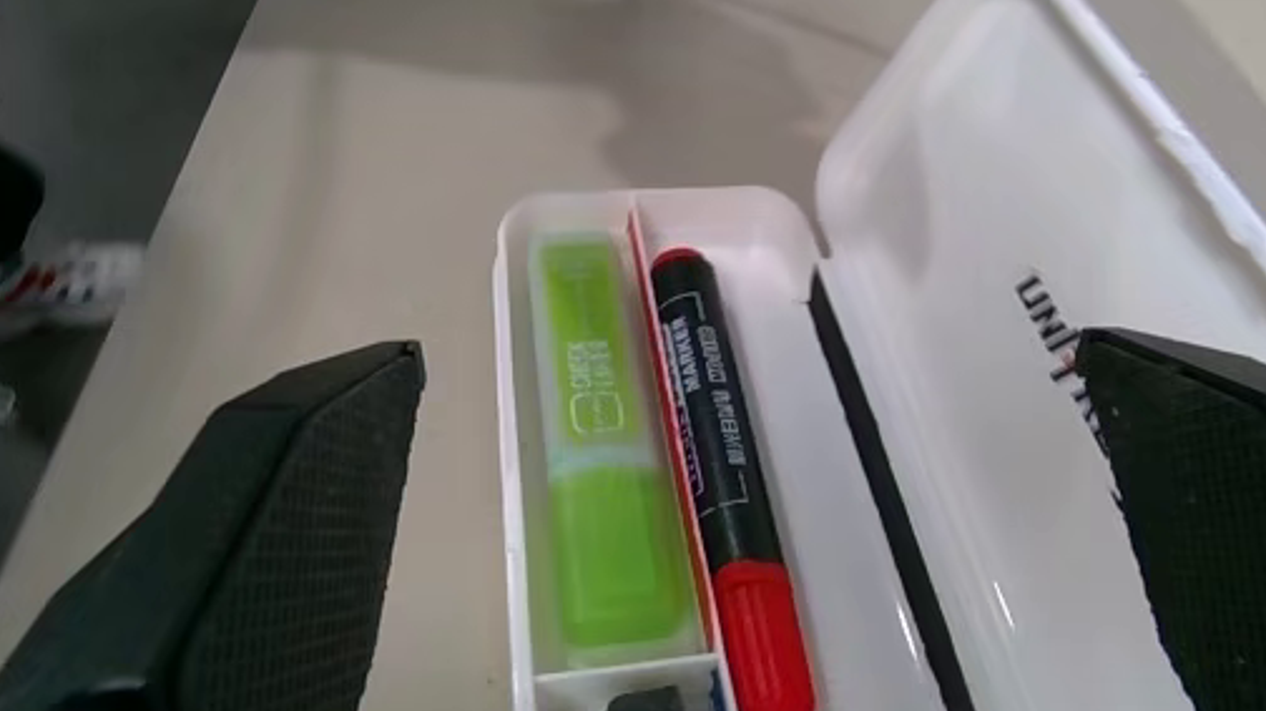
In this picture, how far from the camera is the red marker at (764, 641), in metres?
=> 0.195
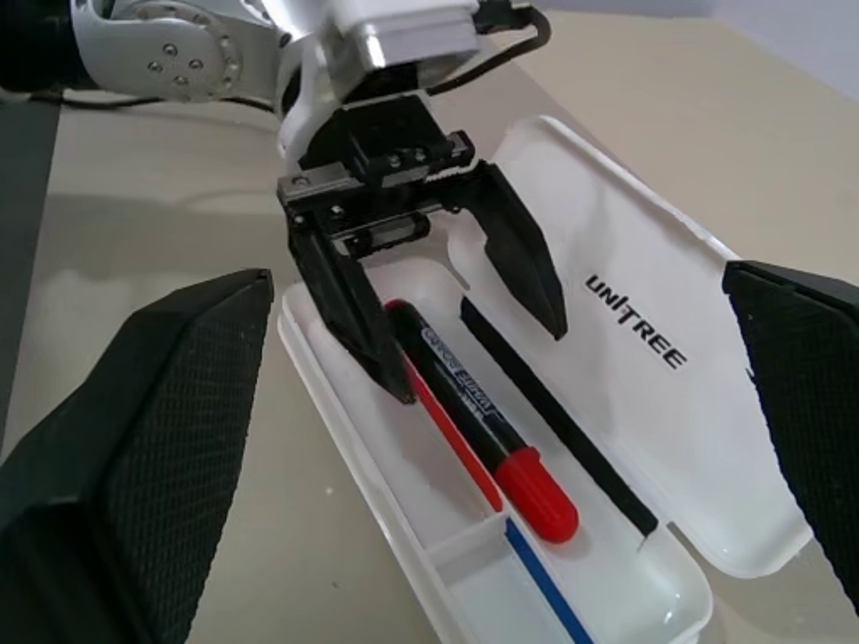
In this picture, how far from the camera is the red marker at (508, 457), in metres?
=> 0.253
